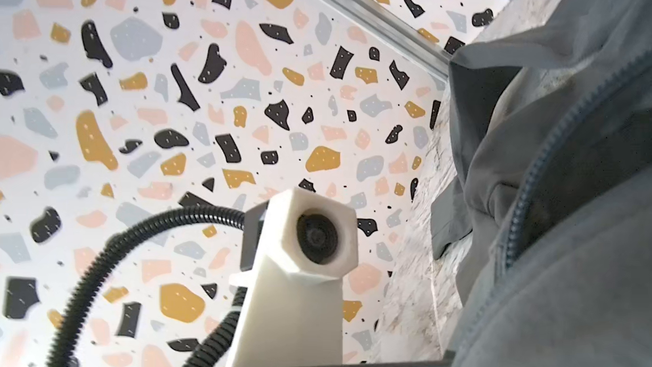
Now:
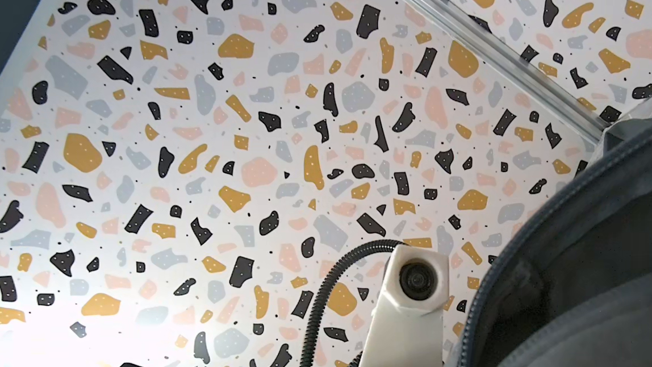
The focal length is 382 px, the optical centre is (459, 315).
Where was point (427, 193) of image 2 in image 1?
[265, 157]
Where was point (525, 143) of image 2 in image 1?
[369, 86]
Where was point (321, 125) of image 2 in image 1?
[91, 81]
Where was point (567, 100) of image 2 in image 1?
[406, 32]
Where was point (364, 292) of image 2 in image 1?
[211, 288]
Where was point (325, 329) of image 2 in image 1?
[170, 344]
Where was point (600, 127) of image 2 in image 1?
[447, 61]
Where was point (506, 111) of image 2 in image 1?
[340, 48]
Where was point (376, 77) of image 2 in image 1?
[158, 11]
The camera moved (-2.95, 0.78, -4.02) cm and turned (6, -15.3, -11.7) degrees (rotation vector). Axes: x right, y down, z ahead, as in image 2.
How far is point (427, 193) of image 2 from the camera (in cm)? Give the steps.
Same point in image 1: (265, 157)
Lens distortion: small, but non-square pixels can throw off triangulation
Depth by eye ≈ 76.2 cm
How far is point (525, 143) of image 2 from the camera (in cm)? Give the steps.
Same point in image 1: (369, 86)
Lens distortion: small, but non-square pixels can throw off triangulation
Depth by eye ≈ 78.0 cm
